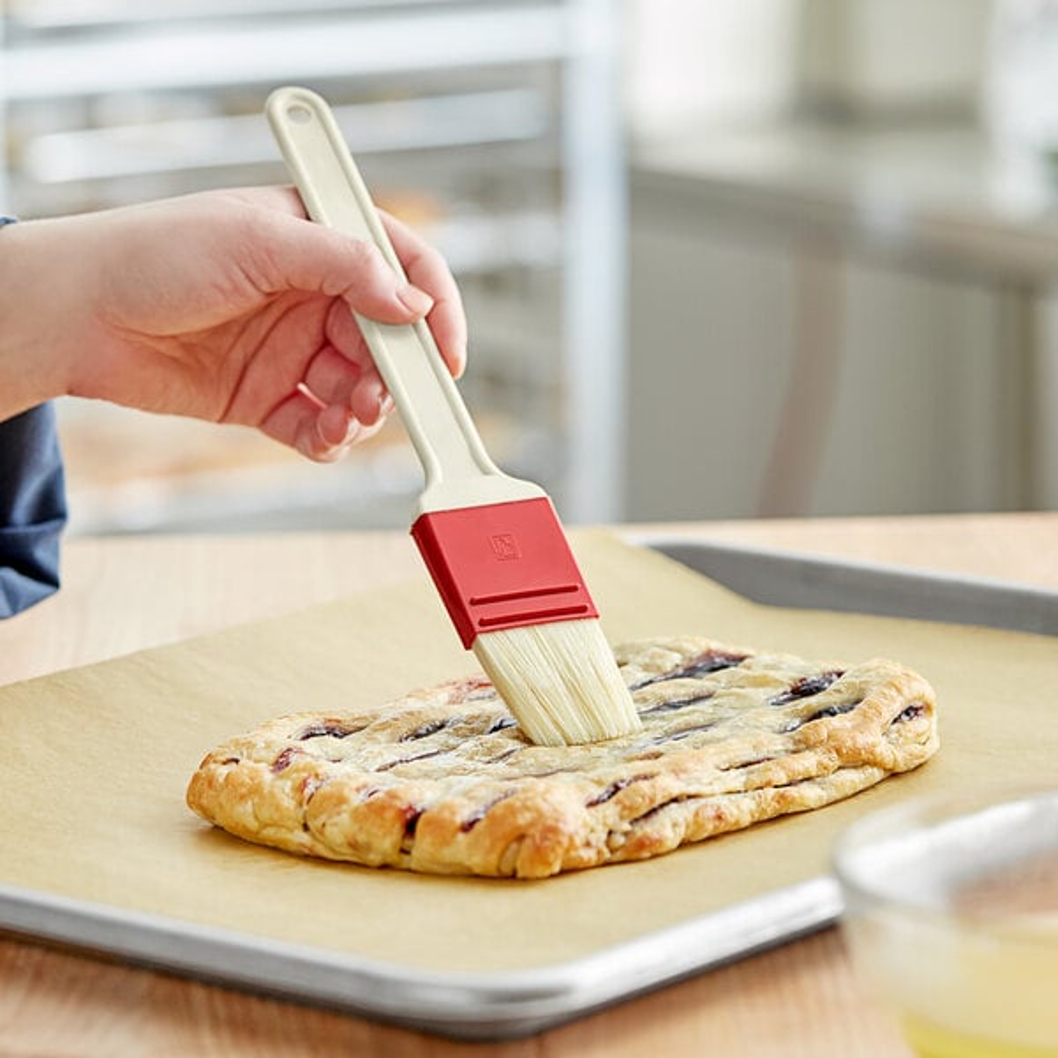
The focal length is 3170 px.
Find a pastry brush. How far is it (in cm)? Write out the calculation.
Pixel: (469, 491)
Edges: (284, 89), (586, 739)
Apparent size = √((586 − 284)² + (739 − 89)²) = 717 px
Real size ≈ 22.6 cm
Distance from the camera = focal length × real size / apparent size = 3170 × 22.6 / 717 = 99.9 cm
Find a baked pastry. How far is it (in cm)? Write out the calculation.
Pixel: (568, 796)
Edges: (193, 806), (933, 722)
Apparent size = √((933 − 193)² + (806 − 722)²) = 745 px
Real size ≈ 22.0 cm
Distance from the camera = focal length × real size / apparent size = 3170 × 22.0 / 745 = 93.6 cm
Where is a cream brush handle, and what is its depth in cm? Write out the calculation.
Pixel: (390, 342)
Edges: (284, 89), (478, 505)
Apparent size = √((478 − 284)² + (505 − 89)²) = 459 px
Real size ≈ 15.4 cm
Distance from the camera = focal length × real size / apparent size = 3170 × 15.4 / 459 = 106.4 cm
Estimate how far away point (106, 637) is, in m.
1.193
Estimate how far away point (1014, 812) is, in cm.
77.5
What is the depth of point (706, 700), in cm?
100.1
